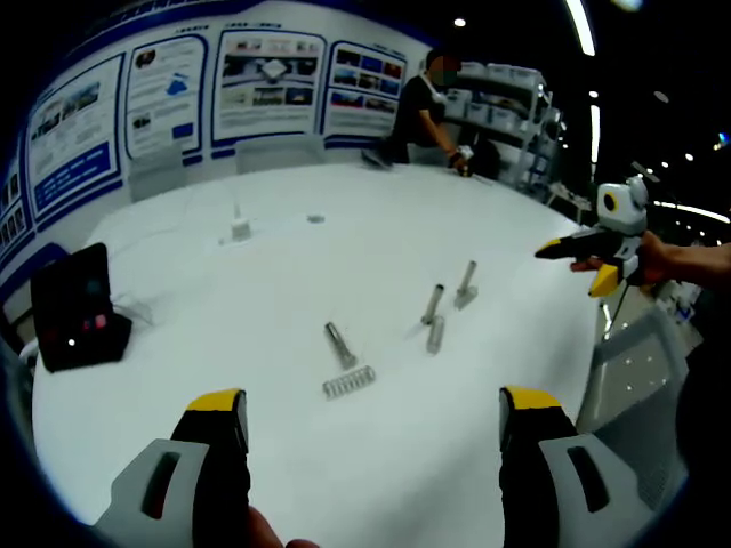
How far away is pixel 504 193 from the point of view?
122.2cm

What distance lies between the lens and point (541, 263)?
0.518 m

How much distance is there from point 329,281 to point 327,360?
0.443ft

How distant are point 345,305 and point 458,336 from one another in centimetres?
15.4

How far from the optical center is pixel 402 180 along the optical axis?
938mm

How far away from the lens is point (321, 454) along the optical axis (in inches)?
6.42

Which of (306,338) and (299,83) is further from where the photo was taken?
(299,83)

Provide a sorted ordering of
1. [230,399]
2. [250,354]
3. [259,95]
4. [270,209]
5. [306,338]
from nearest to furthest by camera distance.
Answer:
1. [230,399]
2. [250,354]
3. [306,338]
4. [270,209]
5. [259,95]

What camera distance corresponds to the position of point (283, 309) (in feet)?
0.959

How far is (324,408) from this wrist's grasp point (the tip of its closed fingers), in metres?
0.113

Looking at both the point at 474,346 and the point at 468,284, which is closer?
the point at 474,346

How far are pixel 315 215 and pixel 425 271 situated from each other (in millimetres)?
286

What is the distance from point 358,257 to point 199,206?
50.4 centimetres

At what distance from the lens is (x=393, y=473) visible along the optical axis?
156 mm

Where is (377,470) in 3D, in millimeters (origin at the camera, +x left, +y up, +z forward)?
(-7, -160, 157)

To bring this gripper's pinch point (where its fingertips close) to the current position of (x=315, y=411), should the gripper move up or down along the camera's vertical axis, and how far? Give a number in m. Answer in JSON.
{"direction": "down", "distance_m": 0.062}

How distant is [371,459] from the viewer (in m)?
0.165

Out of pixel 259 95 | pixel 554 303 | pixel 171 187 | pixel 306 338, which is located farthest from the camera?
pixel 259 95

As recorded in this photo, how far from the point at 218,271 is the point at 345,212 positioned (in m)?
0.330

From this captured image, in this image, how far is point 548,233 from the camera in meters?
0.769

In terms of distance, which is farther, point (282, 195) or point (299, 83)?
point (299, 83)

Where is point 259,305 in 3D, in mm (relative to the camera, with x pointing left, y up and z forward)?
(142, -33, 292)

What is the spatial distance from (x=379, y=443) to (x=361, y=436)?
0.057 ft

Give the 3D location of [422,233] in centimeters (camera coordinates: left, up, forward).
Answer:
(-11.8, 10.4, 52.9)

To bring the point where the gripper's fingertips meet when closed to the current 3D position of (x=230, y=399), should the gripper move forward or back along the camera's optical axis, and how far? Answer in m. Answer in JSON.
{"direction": "back", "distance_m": 0.032}

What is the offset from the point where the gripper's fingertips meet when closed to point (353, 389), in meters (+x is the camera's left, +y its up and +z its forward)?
(0.019, -0.049, 0.105)

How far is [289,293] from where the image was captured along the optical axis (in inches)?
12.46
